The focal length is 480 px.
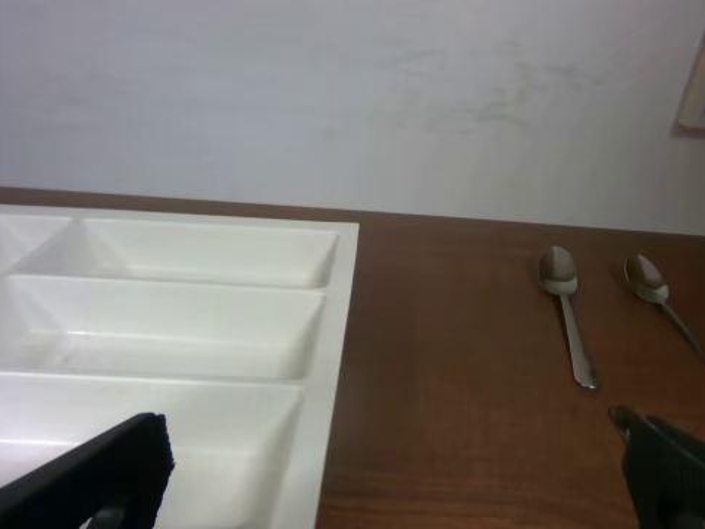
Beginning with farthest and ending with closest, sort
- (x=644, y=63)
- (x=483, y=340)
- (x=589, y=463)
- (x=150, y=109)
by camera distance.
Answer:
(x=150, y=109)
(x=644, y=63)
(x=483, y=340)
(x=589, y=463)

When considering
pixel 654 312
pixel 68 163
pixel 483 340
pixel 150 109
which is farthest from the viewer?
pixel 68 163

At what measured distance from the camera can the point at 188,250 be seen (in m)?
0.47

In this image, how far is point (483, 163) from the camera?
583 mm

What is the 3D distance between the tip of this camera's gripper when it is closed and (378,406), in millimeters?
244

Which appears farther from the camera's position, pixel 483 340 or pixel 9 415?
pixel 483 340

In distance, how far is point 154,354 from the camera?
381mm

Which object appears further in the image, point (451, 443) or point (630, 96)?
point (630, 96)

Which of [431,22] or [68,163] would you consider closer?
[431,22]

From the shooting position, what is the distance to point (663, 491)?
7.7 cm

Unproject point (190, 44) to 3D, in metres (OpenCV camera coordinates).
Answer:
(-0.183, -0.250, 0.556)

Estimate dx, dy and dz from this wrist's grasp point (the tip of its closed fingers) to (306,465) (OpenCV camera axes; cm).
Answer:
(-2.9, 6.1, 13.4)

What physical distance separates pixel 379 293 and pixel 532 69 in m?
0.32

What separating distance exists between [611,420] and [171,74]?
57.4 cm

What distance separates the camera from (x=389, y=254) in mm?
520

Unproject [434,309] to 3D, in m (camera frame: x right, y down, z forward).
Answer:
(0.075, 0.041, 0.432)

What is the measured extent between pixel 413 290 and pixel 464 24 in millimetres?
301

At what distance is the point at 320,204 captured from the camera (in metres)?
0.64

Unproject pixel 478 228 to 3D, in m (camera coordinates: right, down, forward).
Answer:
(0.159, -0.045, 0.589)

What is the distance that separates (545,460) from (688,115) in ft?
1.52

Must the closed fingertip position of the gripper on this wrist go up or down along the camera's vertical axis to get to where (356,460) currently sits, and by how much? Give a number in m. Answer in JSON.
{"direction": "down", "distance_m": 0.085}

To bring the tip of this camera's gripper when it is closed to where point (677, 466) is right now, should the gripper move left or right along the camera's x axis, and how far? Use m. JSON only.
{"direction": "right", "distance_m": 0.045}

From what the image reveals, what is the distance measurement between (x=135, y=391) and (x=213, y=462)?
63mm

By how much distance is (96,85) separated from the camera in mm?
589

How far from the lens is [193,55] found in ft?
1.84

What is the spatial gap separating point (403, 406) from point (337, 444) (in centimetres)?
5.5

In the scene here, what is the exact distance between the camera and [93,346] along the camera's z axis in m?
0.39
